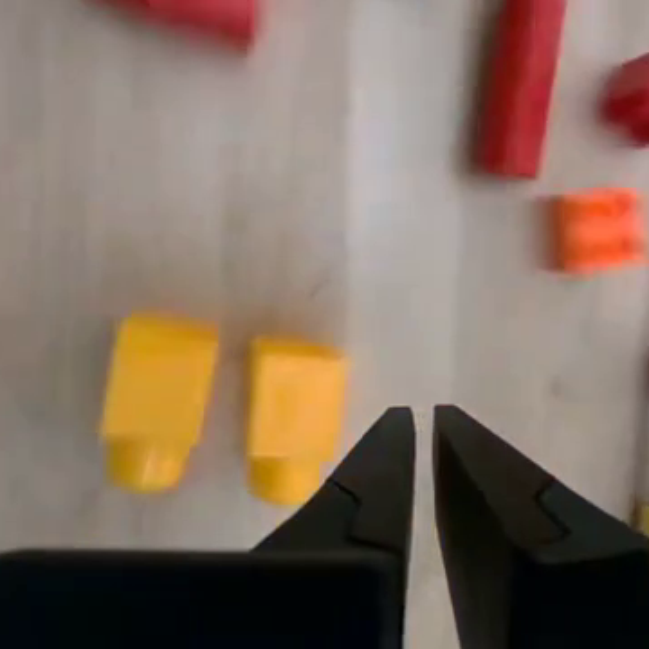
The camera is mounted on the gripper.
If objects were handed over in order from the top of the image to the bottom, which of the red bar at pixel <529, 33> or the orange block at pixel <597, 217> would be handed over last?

the orange block

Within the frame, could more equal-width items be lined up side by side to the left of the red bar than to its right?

yes

